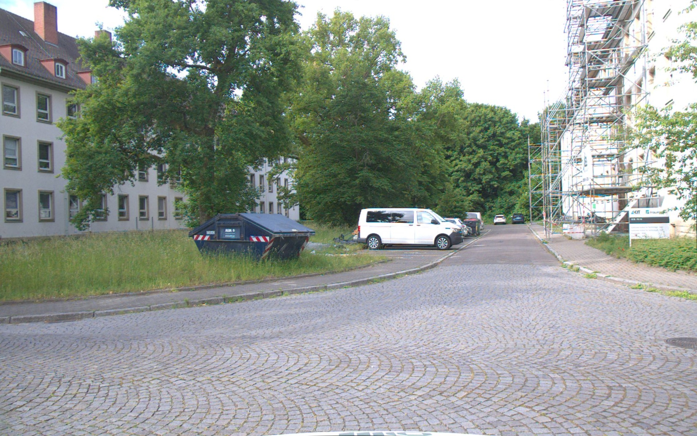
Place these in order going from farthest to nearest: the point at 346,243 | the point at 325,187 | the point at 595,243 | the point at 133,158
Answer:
the point at 325,187 → the point at 133,158 → the point at 346,243 → the point at 595,243

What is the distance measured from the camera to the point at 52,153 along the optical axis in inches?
1741

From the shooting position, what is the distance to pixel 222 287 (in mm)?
14101

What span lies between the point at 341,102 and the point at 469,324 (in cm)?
3736

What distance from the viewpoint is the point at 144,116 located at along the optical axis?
34.8 m

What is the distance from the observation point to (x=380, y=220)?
1149 inches

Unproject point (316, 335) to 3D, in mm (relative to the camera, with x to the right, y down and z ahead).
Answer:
(-498, 1506, 7688)

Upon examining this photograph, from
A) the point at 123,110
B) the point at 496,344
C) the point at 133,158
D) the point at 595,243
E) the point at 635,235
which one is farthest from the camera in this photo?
the point at 133,158

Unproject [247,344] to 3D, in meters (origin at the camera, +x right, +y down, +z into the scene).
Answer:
(-1.30, 1.51, 7.16)

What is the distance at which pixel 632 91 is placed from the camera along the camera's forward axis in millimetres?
32211

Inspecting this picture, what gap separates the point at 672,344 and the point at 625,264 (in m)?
10.4

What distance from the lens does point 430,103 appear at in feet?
176

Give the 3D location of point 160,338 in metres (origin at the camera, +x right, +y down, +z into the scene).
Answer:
(-2.63, 1.60, 7.96)

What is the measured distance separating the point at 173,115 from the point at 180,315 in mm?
25288

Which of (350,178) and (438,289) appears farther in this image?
(350,178)

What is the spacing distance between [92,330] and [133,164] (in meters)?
29.8

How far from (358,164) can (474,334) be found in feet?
123

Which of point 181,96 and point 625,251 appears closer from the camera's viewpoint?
point 625,251

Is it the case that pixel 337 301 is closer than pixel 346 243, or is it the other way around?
pixel 337 301

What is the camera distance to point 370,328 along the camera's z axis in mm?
8034

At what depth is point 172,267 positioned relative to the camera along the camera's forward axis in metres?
14.5

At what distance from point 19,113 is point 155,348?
1624 inches

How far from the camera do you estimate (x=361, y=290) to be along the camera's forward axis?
1306 centimetres
